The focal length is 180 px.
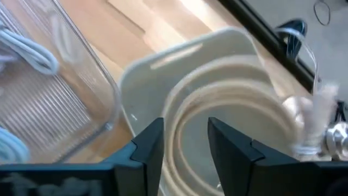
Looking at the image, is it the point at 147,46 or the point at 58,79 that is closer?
the point at 58,79

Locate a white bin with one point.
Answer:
(218, 54)

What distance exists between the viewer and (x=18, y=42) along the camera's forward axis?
145 millimetres

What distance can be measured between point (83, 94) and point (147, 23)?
0.386ft

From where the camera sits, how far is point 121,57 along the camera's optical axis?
0.205 meters

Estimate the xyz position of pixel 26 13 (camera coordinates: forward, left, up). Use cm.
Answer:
(17.5, 14.7, 8.4)

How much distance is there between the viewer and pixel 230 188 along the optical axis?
82 millimetres

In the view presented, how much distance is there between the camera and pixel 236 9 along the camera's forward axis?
0.292 metres

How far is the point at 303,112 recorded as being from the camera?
9.55 inches

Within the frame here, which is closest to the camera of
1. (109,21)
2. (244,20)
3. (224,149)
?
(224,149)

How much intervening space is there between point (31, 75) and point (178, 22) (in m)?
0.183

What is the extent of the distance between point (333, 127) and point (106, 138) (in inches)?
10.59

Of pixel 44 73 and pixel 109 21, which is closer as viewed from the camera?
pixel 44 73

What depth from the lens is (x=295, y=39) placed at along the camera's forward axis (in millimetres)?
292

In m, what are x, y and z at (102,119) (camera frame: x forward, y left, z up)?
(0.185, 0.074, -0.023)

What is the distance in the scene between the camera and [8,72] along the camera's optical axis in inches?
6.07

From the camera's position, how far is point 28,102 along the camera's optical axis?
16.3 cm

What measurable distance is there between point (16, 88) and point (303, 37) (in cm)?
39.2
